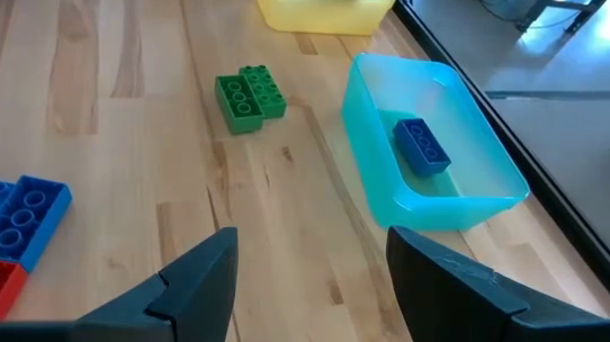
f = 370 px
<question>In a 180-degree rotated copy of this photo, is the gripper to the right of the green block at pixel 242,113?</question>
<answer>no</answer>
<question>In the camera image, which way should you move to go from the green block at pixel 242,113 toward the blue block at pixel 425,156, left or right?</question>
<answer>right</answer>
